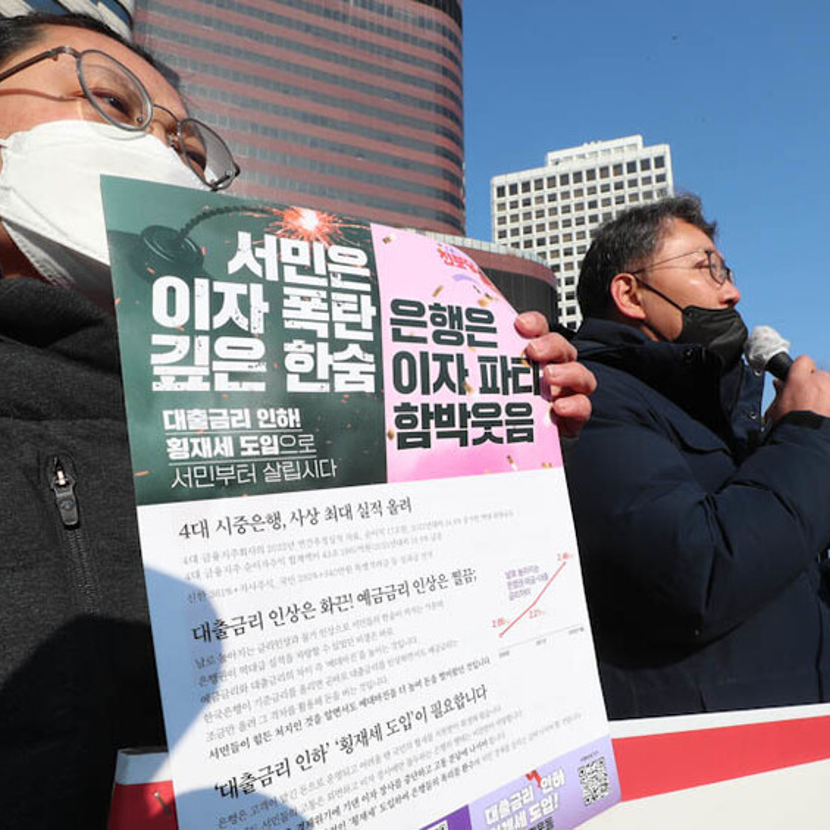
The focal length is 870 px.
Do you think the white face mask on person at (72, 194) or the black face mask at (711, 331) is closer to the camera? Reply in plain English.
The white face mask on person, it seems.
